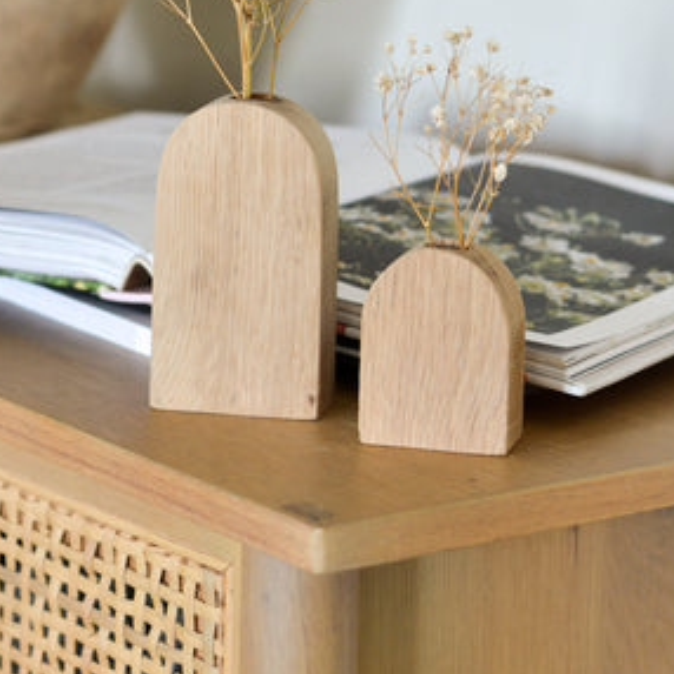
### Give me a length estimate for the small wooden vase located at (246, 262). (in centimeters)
12.0 centimeters

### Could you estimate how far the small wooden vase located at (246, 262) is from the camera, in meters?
1.055 meters

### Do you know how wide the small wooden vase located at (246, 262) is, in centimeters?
6.9 centimeters

